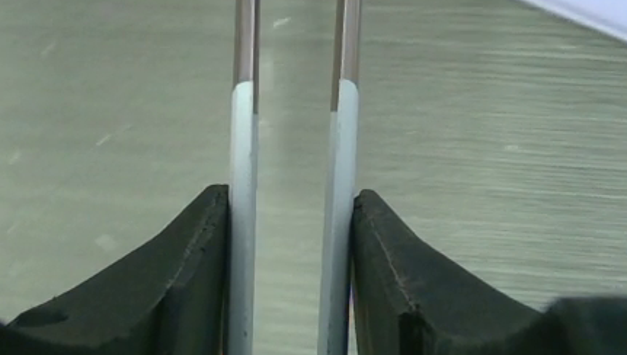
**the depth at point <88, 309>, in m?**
0.08

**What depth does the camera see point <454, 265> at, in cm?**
10

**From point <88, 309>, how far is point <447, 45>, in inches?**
10

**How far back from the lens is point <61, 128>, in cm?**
30

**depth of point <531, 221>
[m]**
0.31

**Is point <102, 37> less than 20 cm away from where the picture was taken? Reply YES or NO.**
NO.

